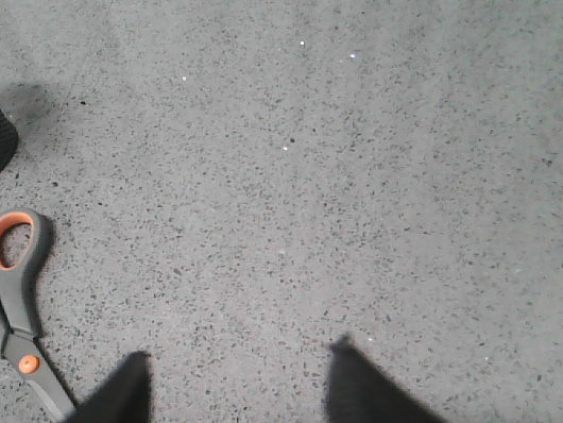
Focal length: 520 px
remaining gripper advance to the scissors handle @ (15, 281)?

18.2 centimetres.

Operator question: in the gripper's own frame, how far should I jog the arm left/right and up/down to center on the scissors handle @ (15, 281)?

Left by 13.1 centimetres, down by 5.7 centimetres.

